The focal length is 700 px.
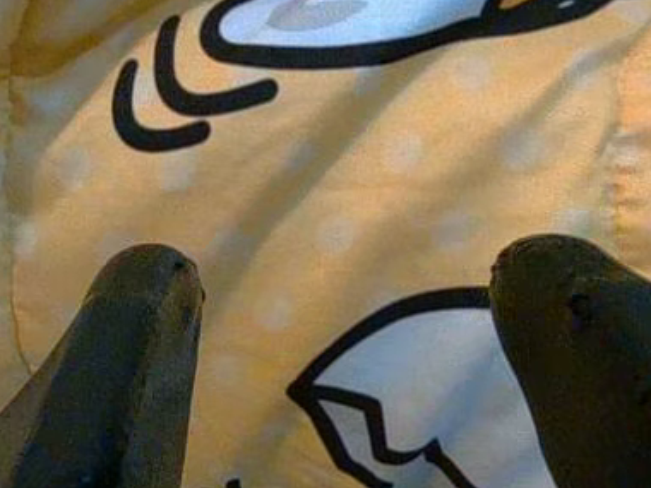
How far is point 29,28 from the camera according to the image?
176 millimetres

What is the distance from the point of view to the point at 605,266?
0.294 feet

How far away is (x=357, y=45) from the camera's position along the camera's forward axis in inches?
7.20

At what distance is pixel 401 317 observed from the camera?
19.0 centimetres

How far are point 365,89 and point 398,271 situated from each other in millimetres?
48

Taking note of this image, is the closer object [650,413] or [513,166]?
[650,413]

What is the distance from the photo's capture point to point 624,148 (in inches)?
7.09

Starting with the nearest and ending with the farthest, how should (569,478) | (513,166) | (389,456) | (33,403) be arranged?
(33,403) < (569,478) < (513,166) < (389,456)

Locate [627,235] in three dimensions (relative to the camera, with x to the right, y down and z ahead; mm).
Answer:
(77, -2, 180)

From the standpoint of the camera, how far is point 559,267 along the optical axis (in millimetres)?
91

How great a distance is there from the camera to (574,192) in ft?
0.588

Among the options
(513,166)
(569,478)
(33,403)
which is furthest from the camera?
(513,166)

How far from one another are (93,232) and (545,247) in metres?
0.129

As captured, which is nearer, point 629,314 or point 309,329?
point 629,314

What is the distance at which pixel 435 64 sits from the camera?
183 millimetres

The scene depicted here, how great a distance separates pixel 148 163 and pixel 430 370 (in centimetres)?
9.6

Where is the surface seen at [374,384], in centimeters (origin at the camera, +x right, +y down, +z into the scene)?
(1.3, 4.1, 20.1)

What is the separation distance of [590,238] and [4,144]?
15.8 cm

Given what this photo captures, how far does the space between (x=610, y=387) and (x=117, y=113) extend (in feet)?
0.483

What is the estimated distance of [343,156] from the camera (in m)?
0.179

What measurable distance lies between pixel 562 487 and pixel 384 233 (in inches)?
3.89

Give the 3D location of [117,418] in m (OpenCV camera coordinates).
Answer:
(-0.019, 0.016, 0.063)

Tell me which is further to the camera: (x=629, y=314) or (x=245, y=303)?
(x=245, y=303)
